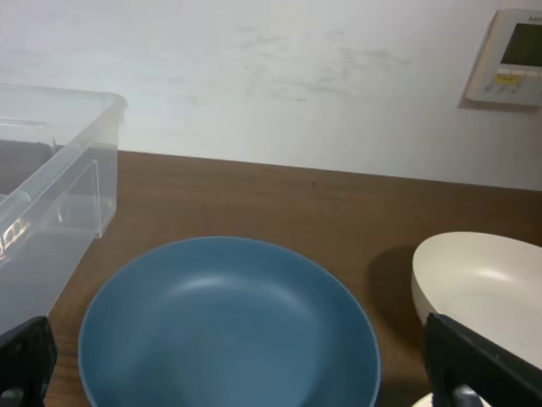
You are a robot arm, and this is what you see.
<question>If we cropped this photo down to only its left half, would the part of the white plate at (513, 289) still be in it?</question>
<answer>No</answer>
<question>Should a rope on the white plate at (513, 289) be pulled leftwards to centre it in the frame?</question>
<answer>Yes</answer>
